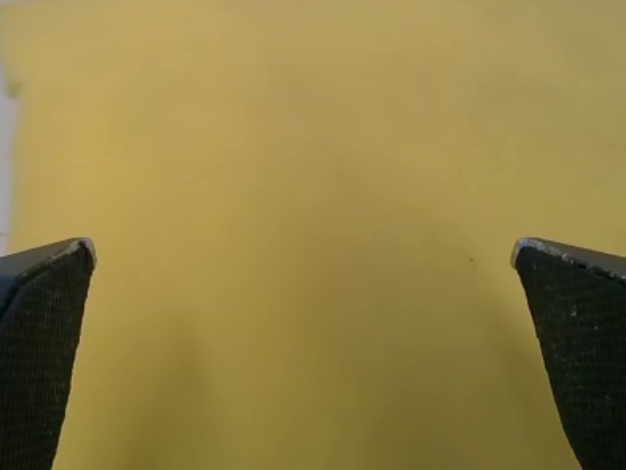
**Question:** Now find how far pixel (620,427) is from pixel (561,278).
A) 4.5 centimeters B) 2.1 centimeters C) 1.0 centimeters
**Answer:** B

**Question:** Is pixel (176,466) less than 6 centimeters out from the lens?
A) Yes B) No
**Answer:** B

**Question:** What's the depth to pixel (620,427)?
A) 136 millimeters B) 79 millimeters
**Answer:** B

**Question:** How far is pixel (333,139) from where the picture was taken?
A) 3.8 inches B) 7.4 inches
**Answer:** B

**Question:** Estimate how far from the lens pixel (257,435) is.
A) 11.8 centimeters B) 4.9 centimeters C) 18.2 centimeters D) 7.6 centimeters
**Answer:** A

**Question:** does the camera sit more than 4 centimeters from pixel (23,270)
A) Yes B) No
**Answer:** A

